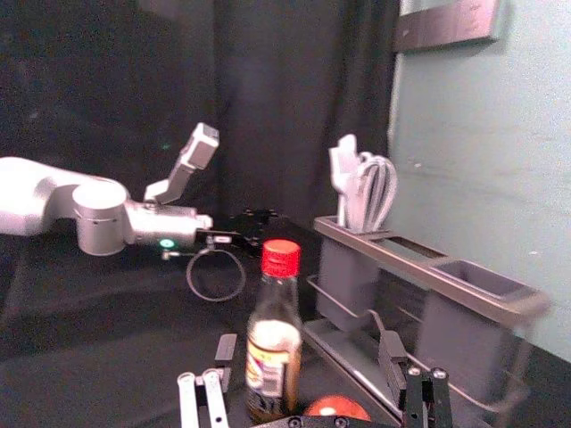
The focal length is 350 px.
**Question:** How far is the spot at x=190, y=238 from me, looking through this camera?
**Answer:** 47.1 cm

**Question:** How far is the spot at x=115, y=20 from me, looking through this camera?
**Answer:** 72.1 cm

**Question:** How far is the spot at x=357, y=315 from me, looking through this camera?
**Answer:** 40.5 cm

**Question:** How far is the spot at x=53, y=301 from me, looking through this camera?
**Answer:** 48.8 cm

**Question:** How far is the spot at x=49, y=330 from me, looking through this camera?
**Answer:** 42.9 cm

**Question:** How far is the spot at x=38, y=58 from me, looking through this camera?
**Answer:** 69.8 cm

